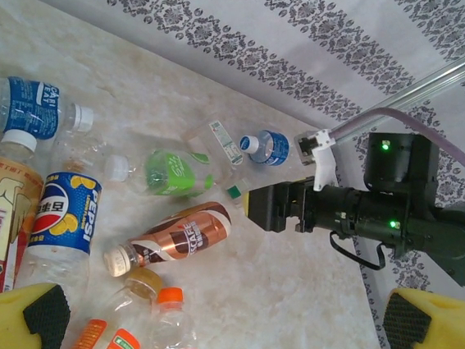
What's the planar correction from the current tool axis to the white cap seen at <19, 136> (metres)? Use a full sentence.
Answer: To line the gripper up with the white cap seen at <19, 136> in its own frame, it should move 0.207 meters left and 0.026 meters down.
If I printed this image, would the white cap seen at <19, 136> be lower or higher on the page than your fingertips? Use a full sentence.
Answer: The white cap seen at <19, 136> is higher in the image.
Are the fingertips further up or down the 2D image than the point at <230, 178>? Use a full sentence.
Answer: The fingertips are further down in the 2D image.
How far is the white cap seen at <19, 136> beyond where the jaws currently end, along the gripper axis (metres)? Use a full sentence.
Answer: The forward distance from the fingertips along the gripper's axis to the white cap seen at <19, 136> is 0.239 meters.
